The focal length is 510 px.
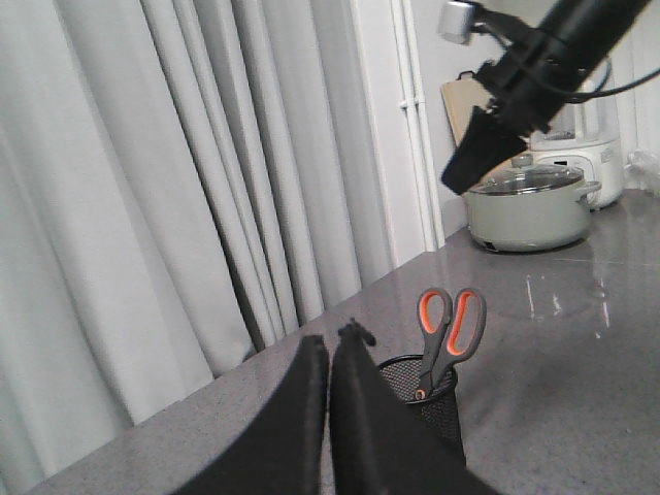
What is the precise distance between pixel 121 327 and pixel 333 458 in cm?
63.5

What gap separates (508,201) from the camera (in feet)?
3.448

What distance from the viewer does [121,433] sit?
0.686m

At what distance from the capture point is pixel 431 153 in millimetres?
1189

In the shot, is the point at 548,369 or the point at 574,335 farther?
the point at 574,335

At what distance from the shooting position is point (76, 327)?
660 mm

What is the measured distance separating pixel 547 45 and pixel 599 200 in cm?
101.2

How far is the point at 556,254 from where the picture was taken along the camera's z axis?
1.032m

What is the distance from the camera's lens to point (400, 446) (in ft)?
0.234

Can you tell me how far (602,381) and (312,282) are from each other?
50.7 centimetres

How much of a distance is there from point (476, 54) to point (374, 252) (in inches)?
24.41

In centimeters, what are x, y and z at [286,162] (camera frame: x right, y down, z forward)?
(-7.8, -11.4, 89.4)

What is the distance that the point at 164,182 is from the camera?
74.4 centimetres

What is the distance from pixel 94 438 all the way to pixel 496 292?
66.5 cm

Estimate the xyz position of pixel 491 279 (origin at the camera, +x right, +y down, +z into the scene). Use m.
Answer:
(0.304, 0.100, 0.963)

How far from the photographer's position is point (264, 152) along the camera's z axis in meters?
0.889

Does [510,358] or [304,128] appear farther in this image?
[304,128]

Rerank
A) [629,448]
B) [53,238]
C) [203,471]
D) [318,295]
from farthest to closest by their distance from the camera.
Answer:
[318,295], [53,238], [629,448], [203,471]

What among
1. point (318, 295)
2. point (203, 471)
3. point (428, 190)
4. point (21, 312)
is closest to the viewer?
point (203, 471)

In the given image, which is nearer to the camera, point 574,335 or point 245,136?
point 574,335

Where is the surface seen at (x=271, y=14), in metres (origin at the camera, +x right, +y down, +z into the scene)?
(-0.101, -0.362, 0.873)

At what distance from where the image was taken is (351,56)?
1.024 m

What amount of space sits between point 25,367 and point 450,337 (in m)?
0.480
